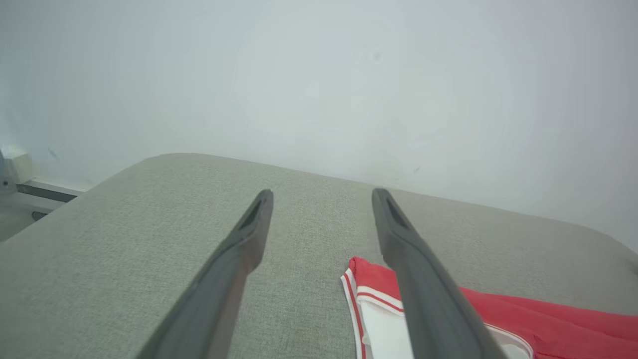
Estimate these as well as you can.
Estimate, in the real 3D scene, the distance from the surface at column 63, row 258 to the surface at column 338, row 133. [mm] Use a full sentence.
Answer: The actual distance between the surface at column 63, row 258 and the surface at column 338, row 133 is close to 537 mm.
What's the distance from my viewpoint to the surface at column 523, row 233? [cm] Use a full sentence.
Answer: In this image, the depth of the surface at column 523, row 233 is roughly 42.3 cm.
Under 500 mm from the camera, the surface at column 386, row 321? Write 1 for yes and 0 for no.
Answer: 1
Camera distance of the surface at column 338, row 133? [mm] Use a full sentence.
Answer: The surface at column 338, row 133 lies at roughly 615 mm from the camera.
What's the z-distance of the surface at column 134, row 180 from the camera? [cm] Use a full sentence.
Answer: From the viewpoint of this photo, the surface at column 134, row 180 is 36.5 cm away.
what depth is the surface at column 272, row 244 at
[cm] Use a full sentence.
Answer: From where the picture was taken, the surface at column 272, row 244 is about 28.2 cm away.
